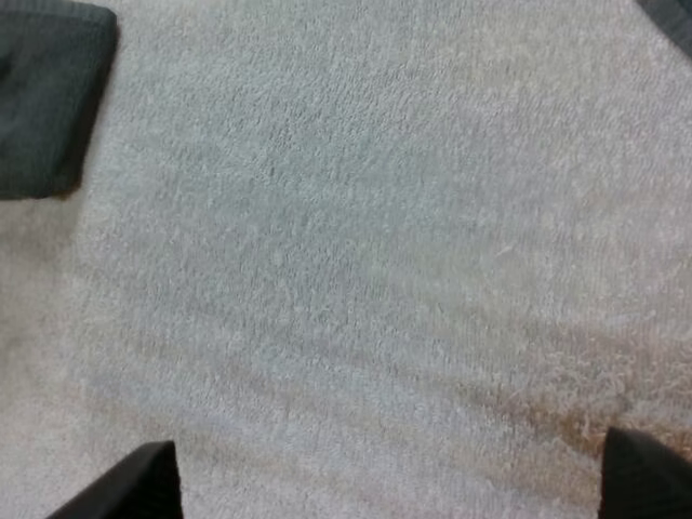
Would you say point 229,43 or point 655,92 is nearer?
point 655,92

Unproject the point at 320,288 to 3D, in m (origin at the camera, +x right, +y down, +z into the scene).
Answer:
(-0.019, 0.011, 0.383)

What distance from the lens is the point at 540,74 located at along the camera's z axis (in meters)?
0.35

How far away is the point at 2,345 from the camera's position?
47.1 centimetres

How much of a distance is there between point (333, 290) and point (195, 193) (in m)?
0.12

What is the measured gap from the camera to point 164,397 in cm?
41.1

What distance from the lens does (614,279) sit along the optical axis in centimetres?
32.1

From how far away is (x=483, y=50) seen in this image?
1.214 feet

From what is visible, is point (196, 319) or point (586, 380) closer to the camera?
point (586, 380)

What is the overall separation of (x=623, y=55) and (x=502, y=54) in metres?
0.06

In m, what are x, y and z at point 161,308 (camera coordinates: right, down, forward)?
(-0.123, 0.025, 0.425)

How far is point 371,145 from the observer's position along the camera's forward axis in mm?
387

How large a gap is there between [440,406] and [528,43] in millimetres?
201

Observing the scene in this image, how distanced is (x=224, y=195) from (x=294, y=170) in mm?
51

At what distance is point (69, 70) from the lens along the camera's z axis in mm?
467

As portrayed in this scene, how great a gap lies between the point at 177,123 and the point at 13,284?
6.71 inches

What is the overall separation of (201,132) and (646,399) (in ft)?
1.01

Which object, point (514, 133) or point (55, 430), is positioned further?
point (55, 430)

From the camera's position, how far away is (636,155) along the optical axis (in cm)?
32.8

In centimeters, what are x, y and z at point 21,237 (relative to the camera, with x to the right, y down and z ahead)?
(-24.3, -2.4, 48.5)

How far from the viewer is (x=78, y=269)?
45.8cm
